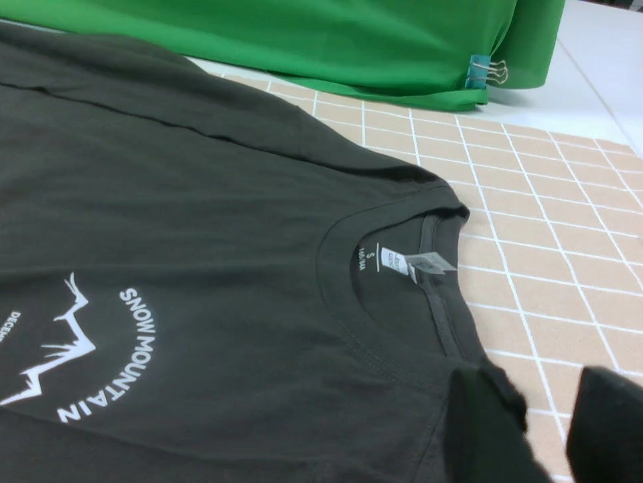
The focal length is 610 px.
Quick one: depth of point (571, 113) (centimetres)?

67.7 cm

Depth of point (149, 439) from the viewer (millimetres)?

270 mm

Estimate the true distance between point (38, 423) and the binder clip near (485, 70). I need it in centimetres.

51.0 cm

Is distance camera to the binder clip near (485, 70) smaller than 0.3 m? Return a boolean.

false

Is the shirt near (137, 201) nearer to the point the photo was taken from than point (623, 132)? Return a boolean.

true

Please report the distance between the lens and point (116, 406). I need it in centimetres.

28.1 cm

